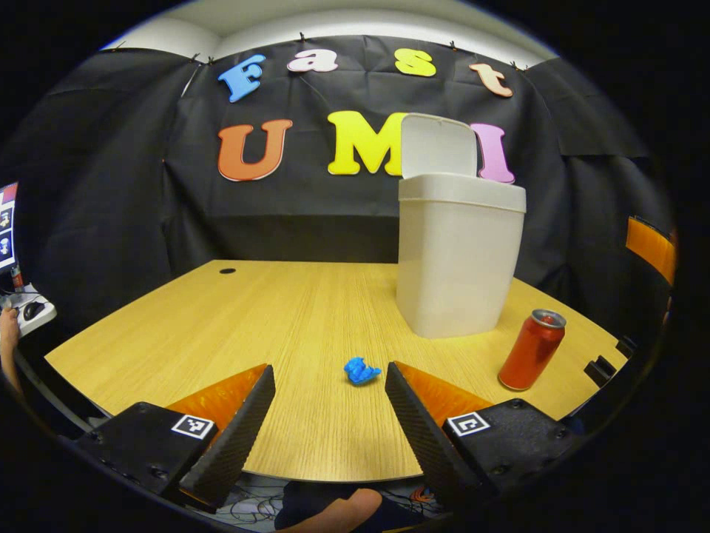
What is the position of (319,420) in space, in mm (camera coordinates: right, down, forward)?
(-28, 158, 169)

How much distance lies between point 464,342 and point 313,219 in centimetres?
60.9

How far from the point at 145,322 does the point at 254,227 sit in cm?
53.8

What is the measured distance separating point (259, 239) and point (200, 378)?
0.63 meters

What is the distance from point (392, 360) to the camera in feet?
0.89

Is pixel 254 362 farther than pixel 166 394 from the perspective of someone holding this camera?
Yes

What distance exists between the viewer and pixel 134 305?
12.82 inches

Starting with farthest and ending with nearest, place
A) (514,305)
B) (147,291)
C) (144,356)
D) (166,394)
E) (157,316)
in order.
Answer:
(147,291), (514,305), (157,316), (144,356), (166,394)

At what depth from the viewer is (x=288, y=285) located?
527 millimetres

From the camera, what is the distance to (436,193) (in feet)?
0.87

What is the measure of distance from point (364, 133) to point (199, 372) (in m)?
0.89

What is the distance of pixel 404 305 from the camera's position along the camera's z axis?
383 millimetres

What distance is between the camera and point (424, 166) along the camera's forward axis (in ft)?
1.39

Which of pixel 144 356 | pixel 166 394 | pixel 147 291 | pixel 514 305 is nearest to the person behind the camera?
pixel 166 394

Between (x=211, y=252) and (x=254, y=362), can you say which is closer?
(x=254, y=362)

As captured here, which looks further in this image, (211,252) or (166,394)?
(211,252)

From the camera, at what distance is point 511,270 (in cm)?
30.2

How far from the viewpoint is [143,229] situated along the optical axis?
588 mm

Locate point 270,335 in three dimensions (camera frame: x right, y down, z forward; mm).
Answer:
(-121, 114, 312)

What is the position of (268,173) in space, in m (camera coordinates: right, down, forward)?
(-0.303, -0.384, 0.752)

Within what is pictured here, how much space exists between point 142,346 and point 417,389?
35.5cm

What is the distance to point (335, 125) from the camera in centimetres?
72.7

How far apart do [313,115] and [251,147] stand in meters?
0.28
